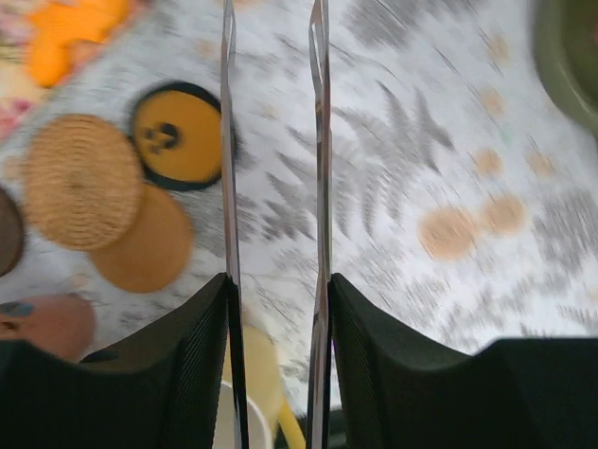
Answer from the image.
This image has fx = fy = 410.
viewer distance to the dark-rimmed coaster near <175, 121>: 0.310 m
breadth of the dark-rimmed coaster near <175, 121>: 0.071 m
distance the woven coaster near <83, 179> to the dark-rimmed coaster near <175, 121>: 0.085 m
